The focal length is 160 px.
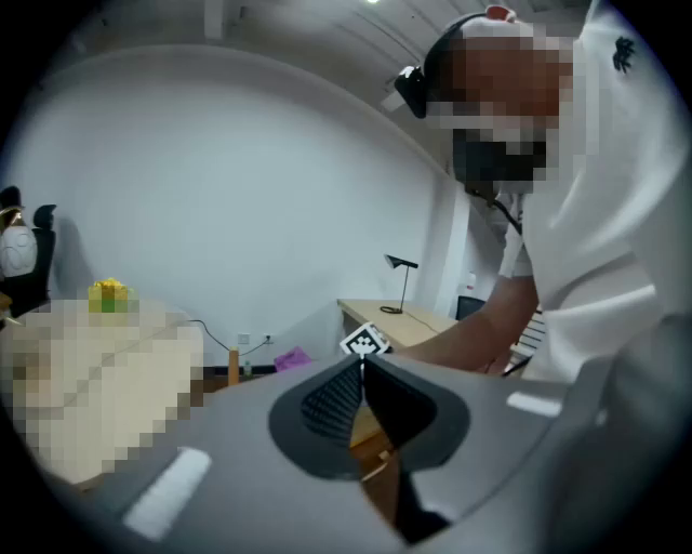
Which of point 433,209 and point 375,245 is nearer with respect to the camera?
point 375,245

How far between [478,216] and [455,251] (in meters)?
1.693

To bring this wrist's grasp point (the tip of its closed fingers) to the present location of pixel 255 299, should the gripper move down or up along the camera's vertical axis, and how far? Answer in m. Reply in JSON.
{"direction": "down", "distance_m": 0.114}

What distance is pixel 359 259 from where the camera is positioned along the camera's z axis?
144.5cm

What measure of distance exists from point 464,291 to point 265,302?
2.636m

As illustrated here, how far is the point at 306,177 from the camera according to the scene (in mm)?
1083

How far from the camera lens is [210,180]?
0.767m

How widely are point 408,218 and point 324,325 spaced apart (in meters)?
1.396

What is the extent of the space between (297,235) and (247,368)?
105.3 cm

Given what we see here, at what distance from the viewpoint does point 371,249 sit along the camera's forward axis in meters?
1.494

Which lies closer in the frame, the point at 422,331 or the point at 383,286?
the point at 422,331

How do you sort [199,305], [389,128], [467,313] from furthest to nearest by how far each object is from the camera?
1. [467,313]
2. [389,128]
3. [199,305]

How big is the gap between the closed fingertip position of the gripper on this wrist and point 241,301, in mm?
1194

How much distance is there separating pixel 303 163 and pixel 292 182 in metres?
0.170

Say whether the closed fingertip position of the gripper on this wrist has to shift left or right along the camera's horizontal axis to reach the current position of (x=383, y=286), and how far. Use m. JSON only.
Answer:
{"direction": "right", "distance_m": 0.356}

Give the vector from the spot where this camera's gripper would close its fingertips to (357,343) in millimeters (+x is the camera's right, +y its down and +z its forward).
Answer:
(10, 77, 189)

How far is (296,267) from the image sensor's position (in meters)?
1.185

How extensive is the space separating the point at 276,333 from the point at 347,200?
4.014ft

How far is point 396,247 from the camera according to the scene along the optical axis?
1.648m

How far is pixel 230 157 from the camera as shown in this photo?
792mm

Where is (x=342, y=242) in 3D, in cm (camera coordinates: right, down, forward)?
(-4.8, -27.3, 133.1)

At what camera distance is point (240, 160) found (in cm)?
83.0

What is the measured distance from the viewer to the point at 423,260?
6.342 feet

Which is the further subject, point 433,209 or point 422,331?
point 433,209

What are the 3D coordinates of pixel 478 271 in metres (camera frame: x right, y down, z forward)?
(2.960, -0.109, 3.130)

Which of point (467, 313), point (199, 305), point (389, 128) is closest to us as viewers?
point (199, 305)

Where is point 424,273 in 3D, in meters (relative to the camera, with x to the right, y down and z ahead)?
(0.989, -0.034, 2.000)
